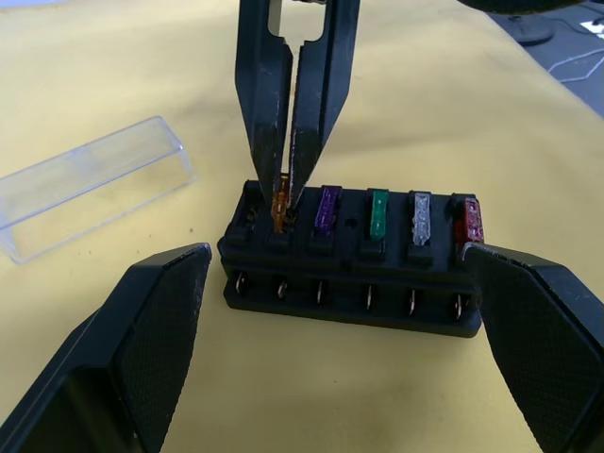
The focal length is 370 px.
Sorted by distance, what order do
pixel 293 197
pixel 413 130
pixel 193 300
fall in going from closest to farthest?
pixel 193 300
pixel 293 197
pixel 413 130

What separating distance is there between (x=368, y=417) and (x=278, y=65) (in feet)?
0.38

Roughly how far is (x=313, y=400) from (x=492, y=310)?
68mm

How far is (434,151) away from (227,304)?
0.14 m

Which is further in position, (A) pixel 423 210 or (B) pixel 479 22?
(B) pixel 479 22

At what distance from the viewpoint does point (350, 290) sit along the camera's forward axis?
0.14 meters

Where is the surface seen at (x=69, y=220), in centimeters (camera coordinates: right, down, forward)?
(-11.9, -0.4, 18.6)

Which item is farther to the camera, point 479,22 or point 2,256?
point 479,22

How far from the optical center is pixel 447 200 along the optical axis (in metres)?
0.15

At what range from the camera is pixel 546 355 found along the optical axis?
68 millimetres

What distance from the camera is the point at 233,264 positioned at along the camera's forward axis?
0.14 meters

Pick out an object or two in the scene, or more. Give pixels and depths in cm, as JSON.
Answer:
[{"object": "cover", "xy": [90, 194], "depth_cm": 19.5}, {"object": "fuse box", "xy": [355, 270], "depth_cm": 13.3}]

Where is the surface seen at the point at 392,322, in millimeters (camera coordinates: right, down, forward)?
(33, 35, 139)

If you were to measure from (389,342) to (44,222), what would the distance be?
0.575 ft

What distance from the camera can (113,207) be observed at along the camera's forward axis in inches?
7.48

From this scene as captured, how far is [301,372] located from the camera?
13.4cm

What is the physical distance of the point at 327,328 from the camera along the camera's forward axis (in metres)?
0.15

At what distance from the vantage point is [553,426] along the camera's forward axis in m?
0.07
